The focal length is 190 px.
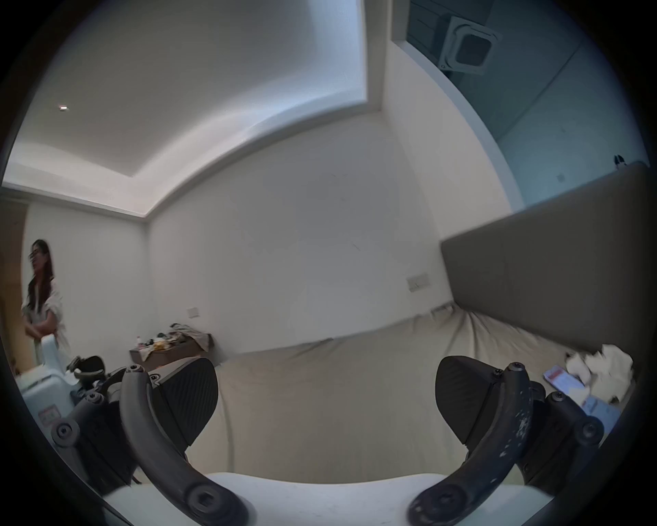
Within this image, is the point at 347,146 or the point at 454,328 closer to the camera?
the point at 454,328

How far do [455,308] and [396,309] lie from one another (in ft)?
1.510

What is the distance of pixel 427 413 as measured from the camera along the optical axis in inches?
16.93

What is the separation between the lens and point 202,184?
5.741ft

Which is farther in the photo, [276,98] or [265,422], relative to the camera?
[276,98]

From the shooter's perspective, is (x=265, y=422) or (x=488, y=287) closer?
(x=265, y=422)

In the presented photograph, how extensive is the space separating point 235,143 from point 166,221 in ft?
4.232

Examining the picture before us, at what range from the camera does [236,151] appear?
157.7cm

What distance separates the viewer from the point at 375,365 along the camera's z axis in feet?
2.838

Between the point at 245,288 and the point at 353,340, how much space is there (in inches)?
40.40

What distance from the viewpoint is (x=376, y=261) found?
4.849ft

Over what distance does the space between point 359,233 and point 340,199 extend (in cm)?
32.3

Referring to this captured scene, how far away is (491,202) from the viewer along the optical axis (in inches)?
27.10

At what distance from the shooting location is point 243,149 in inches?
62.10

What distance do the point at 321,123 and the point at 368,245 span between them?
1.269 metres

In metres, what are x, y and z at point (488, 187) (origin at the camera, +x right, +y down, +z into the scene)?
(0.762, -0.365, 0.676)

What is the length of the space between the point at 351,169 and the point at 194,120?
1.629 metres

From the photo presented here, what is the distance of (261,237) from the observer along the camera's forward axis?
1.617 metres

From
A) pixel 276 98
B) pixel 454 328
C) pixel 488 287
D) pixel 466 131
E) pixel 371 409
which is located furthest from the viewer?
pixel 276 98

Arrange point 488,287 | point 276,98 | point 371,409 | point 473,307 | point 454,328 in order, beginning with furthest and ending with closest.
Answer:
point 276,98 > point 473,307 > point 454,328 > point 488,287 > point 371,409

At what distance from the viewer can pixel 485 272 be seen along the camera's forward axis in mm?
806

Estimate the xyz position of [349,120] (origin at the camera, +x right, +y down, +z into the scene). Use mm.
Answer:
(201, -1382, 1543)

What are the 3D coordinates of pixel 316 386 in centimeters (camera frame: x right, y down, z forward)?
(-5.9, 58.9, 81.0)
